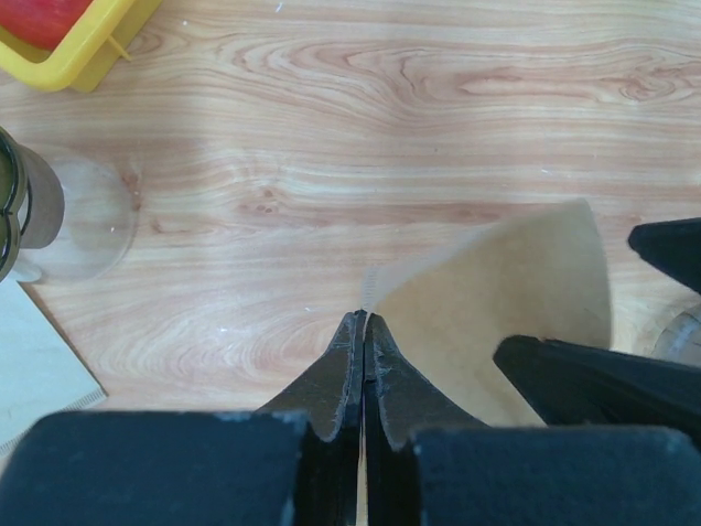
Q1. Please report the distance between the lens and the brown paper coffee filter at (509, 291). I need it in centimeters. Round it.
A1. 15cm

Q2. So how far away from us is the spot at pixel (151, 61) in this picture, in centimeters? Round it.
A2. 33cm

Q3. Now find how far the spot at pixel (40, 170) is from the brown paper coffee filter at (509, 291). I need it in centimeters. Round it.
A3. 22cm

Q4. Along the viewing direction, how far away is the spot at pixel (440, 240), in centimeters? Round it.
A4. 34cm

Q5. What depth would a depth sensor at the camera report for the spot at pixel (438, 254), in centimeters? Round it.
A5. 34cm

